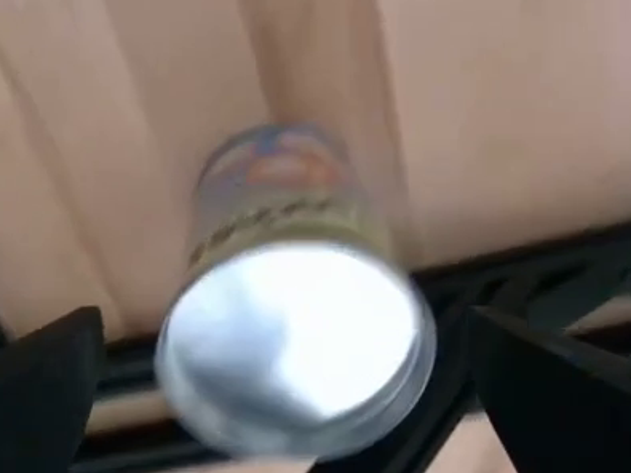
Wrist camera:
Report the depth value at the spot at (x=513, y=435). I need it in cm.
9.9
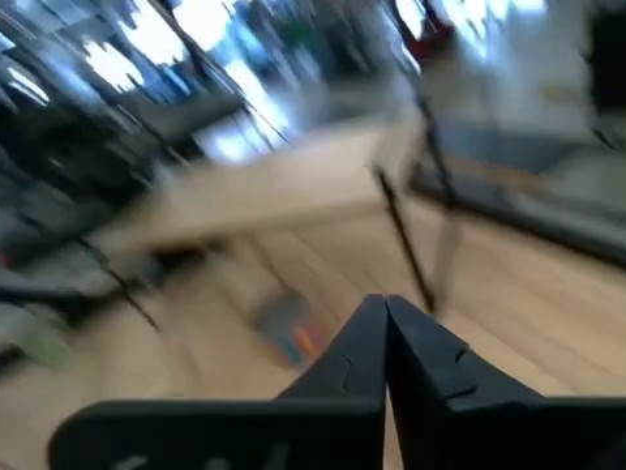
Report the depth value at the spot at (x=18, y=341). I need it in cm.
63.2
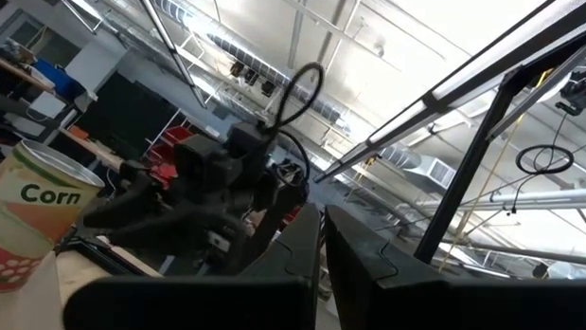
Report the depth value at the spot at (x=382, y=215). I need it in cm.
451.1
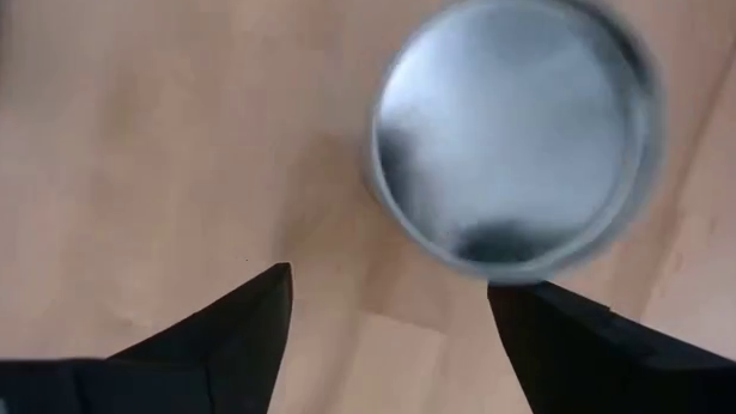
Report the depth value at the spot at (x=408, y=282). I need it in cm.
18.9
